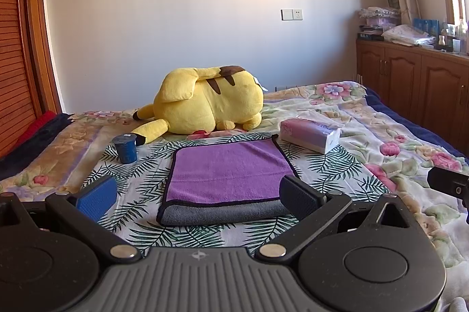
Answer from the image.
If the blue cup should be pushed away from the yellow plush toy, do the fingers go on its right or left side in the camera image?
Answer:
Right
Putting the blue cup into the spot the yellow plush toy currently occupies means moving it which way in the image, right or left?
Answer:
Right
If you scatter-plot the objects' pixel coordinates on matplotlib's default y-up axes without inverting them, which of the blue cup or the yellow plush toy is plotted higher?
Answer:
The blue cup
